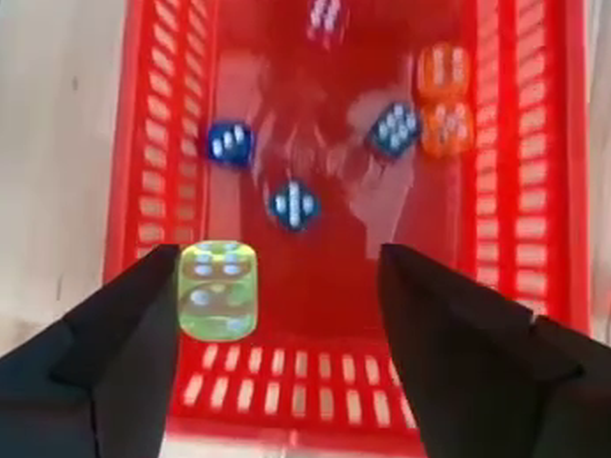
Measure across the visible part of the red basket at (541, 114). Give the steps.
Physical size ≈ 11.4 cm
Edges: (113, 155), (585, 155)
Size in the image = 585 - 113 = 472 px
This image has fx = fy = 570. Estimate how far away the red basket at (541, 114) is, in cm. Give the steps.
Distance = focal length × physical size / size in the image = 570 × 11.4 / 472 = 13.8 cm
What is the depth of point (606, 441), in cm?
5.0
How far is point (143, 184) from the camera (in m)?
0.157
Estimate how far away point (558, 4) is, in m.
0.141
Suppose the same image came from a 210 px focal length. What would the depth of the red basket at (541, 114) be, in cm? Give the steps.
Distance = focal length × physical size / size in the image = 210 × 11.4 / 472 = 5.1 cm
